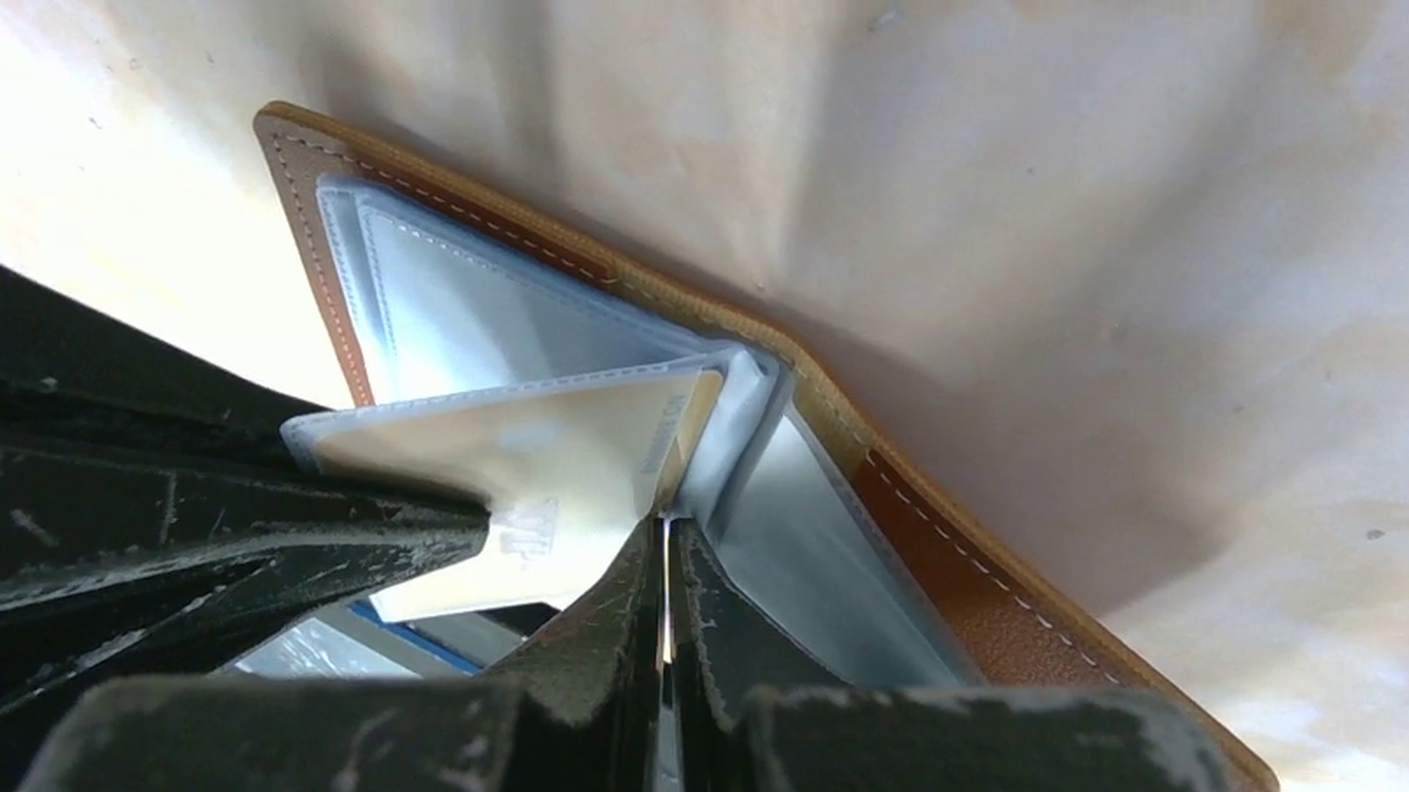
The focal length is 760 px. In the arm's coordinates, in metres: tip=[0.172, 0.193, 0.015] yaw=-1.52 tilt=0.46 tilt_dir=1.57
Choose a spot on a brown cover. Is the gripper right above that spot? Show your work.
Brown cover: at (1036, 641)
Going straight down, the gripper lands at: (680, 510)
Offset right in the image: about 0.062 m
Offset up in the image: about 0.032 m (as if seen from straight overhead; perspective puts the point's pixel below the landing spot)
Image right, in the arm's axes = (cos(yaw), sin(yaw)) = (cos(-1.52), sin(-1.52)) = (0.051, -0.999)
Image up, in the arm's axes = (-sin(yaw), cos(yaw)) = (0.999, 0.051)
Move = offset right * image right + offset up * image up = 0.062 * (0.051, -0.999) + 0.032 * (0.999, 0.051) = (0.035, -0.060) m
Target = tip + move = (0.172, 0.193) + (0.035, -0.060) = (0.207, 0.133) m
Length of the move = sqrt(0.035^2 + (-0.060)^2) = 0.069 m
Lined up (within 0.02 m)? 0.069 >= 0.02, so no
